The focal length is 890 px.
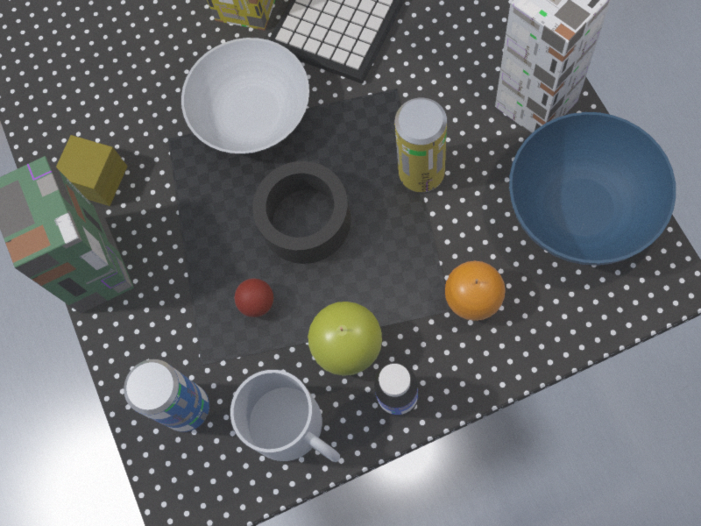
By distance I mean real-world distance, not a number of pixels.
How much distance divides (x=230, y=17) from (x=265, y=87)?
10.3cm

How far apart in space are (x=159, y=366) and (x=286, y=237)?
0.208 meters

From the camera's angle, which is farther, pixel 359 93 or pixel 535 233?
pixel 359 93

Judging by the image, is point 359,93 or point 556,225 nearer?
point 556,225

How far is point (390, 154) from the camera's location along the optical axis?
1.041m

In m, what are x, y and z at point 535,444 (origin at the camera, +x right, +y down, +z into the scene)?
(0.348, 0.339, 1.669)

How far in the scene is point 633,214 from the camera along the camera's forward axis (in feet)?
3.222

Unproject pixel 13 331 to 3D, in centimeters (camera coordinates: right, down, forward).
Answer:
(-69.1, 14.1, 182.5)

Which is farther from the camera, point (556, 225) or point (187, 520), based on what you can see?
point (556, 225)

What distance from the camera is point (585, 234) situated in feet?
3.242

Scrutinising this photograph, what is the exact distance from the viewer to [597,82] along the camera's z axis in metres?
1.889

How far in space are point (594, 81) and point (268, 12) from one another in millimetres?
1003

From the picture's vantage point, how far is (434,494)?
1656 millimetres

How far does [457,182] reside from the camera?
1.024 meters

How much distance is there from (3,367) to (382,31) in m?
1.148

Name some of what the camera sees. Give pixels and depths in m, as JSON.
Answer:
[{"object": "mug", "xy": [279, 417], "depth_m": 0.953}, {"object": "bowl", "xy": [244, 95], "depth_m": 1.077}, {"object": "bottle", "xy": [396, 389], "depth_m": 0.856}, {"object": "can", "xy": [421, 144], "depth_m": 0.899}]

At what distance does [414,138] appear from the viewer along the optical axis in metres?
0.898

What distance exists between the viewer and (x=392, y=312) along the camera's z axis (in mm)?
982
